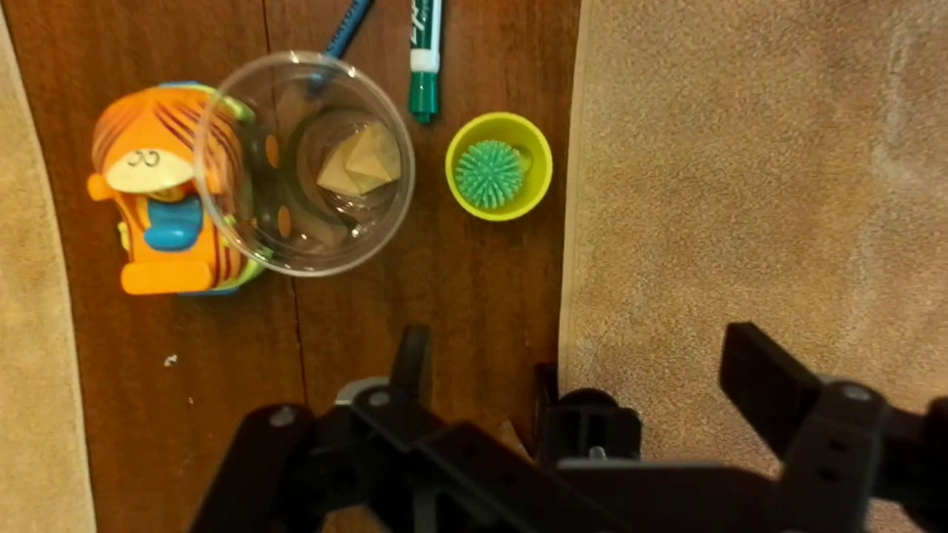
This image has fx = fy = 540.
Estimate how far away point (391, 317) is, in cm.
35.3
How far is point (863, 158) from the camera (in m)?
0.317
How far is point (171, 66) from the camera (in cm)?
32.7
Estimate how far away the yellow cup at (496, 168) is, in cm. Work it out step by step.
Actual size ≈ 5.9 cm
Edges: (461, 204), (537, 128)
Apparent size = √((537 - 461)² + (204 - 128)²) = 107 px
Depth = focal length × actual size / apparent size = 540 × 5.9 / 107 = 29.8 cm
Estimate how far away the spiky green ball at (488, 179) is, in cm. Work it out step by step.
Actual size ≈ 3.7 cm
Edges: (481, 142), (494, 208)
Apparent size = √((494 - 481)² + (208 - 142)²) = 67 px
Depth = focal length × actual size / apparent size = 540 × 3.7 / 67 = 29.8 cm
